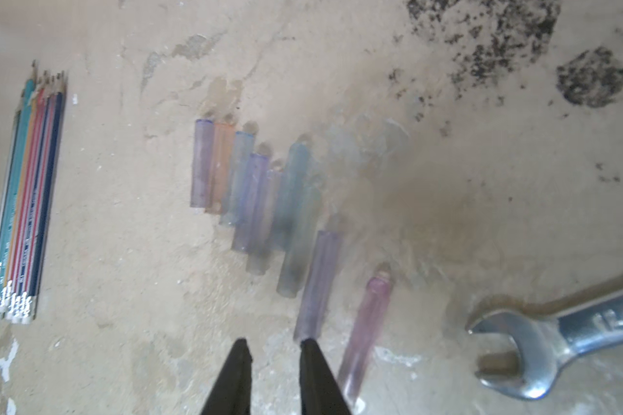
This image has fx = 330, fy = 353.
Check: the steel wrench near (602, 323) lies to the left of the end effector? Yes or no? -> No
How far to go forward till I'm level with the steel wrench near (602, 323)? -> 9 mm
